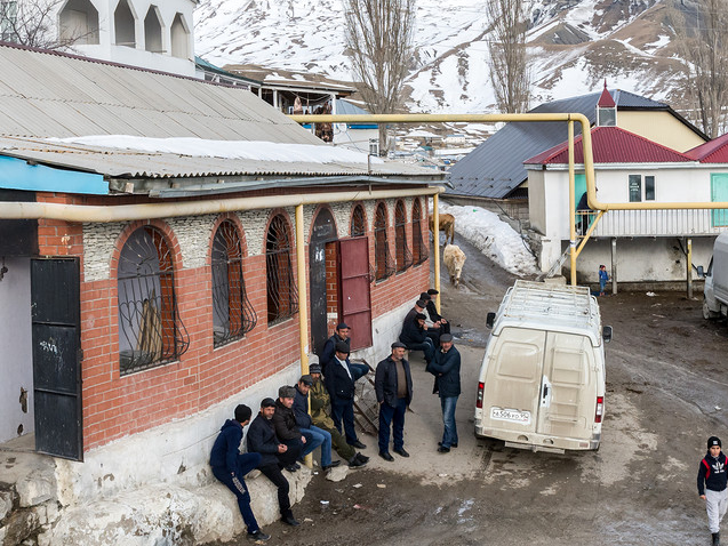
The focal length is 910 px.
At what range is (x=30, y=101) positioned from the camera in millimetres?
11640

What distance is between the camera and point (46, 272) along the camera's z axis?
8.54 meters

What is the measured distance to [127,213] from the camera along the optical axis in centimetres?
873

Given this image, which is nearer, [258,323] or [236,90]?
[258,323]

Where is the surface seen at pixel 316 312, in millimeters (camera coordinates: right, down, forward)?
(-772, 633, 14629)

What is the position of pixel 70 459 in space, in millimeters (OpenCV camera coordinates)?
(-2819, 1793, 8686)

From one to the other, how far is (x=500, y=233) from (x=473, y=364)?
17.6 meters

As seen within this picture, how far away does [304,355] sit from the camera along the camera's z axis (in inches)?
503

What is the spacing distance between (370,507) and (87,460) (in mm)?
3970

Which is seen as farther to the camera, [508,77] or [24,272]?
[508,77]

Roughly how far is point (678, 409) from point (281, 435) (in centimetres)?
875

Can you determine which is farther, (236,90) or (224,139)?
(236,90)

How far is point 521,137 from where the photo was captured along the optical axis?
4402cm

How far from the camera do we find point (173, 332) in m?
10.4

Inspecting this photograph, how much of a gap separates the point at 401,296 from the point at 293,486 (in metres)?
8.58

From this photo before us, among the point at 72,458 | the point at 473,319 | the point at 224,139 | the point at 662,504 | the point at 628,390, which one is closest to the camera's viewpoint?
the point at 72,458

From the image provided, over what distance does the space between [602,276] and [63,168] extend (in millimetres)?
24325

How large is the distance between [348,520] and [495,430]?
9.32ft

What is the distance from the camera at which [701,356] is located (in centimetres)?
2128

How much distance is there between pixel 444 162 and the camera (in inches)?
2439

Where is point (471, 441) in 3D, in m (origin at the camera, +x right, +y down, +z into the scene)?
(1.64, 2.58, 14.00)

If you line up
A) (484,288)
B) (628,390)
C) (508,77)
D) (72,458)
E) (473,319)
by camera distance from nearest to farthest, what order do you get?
(72,458), (628,390), (473,319), (484,288), (508,77)

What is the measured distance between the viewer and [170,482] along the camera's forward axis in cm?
994
